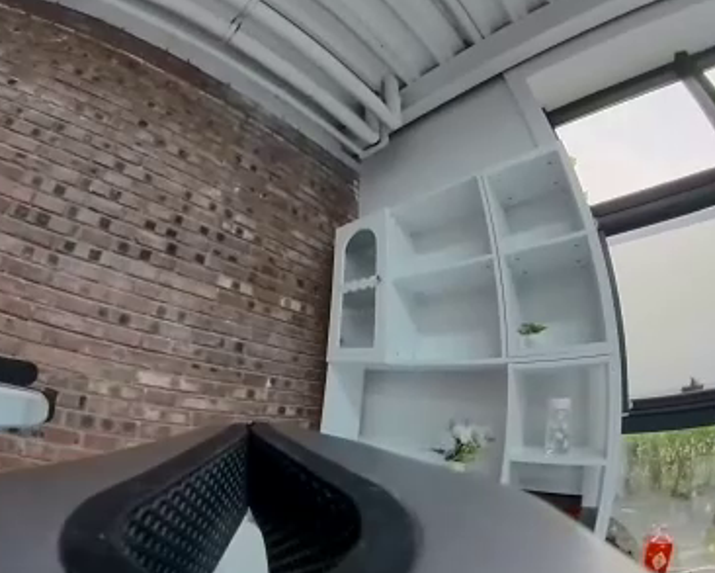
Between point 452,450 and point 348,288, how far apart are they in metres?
0.729

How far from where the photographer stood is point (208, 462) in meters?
0.072

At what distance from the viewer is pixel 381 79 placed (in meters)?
1.677

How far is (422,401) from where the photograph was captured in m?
1.299

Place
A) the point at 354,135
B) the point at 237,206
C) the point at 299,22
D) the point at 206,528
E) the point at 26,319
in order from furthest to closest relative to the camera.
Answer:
the point at 354,135
the point at 299,22
the point at 237,206
the point at 26,319
the point at 206,528

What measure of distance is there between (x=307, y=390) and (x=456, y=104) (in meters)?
1.753

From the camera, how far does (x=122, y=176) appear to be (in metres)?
0.763

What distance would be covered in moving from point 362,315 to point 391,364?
23.3 cm

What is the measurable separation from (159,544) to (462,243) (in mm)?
1385

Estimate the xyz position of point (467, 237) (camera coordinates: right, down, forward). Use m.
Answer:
(0.475, -0.202, 1.304)

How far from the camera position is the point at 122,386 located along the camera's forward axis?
2.248ft

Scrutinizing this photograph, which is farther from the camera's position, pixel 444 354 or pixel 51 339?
pixel 444 354

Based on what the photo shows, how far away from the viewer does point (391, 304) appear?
1174 millimetres

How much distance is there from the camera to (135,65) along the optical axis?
83.1cm

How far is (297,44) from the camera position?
1.082m

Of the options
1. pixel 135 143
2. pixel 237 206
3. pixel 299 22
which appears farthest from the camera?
pixel 299 22

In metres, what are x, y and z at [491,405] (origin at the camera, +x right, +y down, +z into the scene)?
(0.531, 0.444, 1.132)

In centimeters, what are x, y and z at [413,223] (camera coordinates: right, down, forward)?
(25.5, -27.7, 136.8)

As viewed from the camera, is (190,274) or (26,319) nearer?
(26,319)

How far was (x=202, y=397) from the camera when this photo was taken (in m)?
0.904

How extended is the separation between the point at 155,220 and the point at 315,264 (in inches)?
32.00

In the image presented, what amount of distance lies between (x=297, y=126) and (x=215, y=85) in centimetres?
54.4

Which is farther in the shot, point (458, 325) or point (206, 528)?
point (458, 325)
